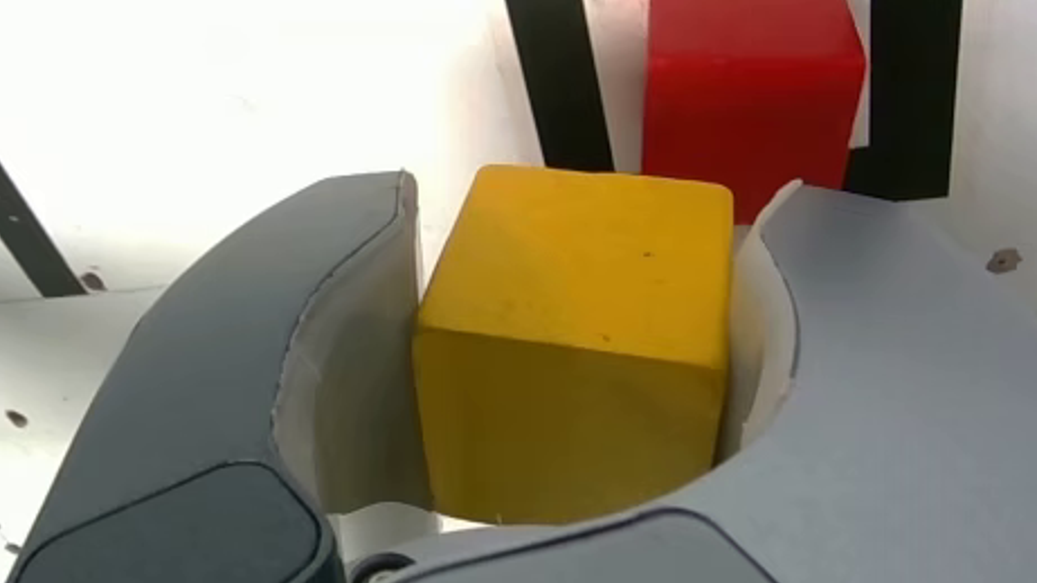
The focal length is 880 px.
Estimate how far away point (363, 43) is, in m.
0.225
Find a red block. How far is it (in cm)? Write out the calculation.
Pixel: (754, 59)
Endpoints: (646, 100), (858, 100)
Span in pixels = 858 - 646 = 212 px
Actual span ≈ 3.9 cm
Distance from the camera = focal length * actual span / span in pixels = 880 * 3.9 / 212 = 16.2 cm
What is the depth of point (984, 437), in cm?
6.5
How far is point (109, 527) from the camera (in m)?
0.071
